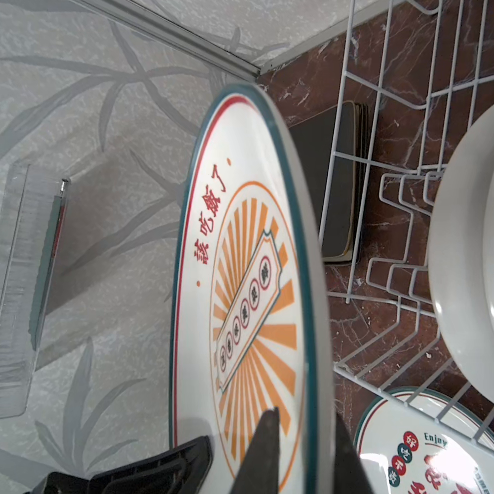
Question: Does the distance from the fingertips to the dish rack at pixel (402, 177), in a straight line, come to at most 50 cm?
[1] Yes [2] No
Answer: [1]

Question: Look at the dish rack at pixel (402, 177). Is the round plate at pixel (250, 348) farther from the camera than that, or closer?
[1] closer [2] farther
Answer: [1]

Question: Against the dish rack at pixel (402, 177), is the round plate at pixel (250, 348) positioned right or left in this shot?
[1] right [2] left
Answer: [2]

